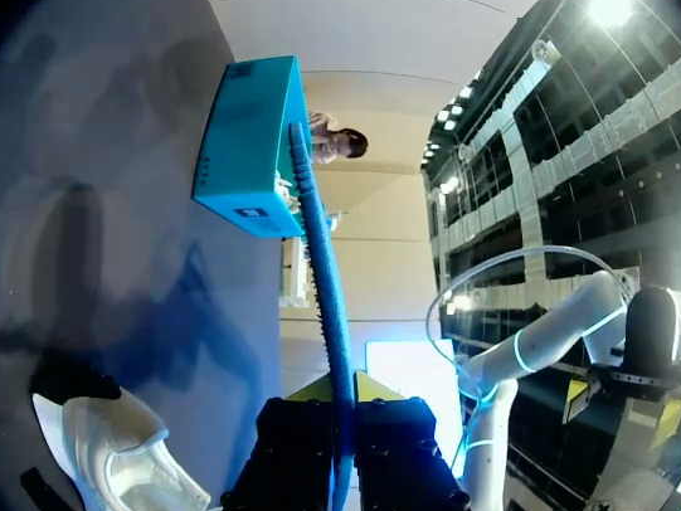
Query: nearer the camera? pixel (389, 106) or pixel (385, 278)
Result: Pixel (389, 106).
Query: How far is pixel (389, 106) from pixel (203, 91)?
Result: 205 cm.
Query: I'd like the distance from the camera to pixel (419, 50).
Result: 120 cm.
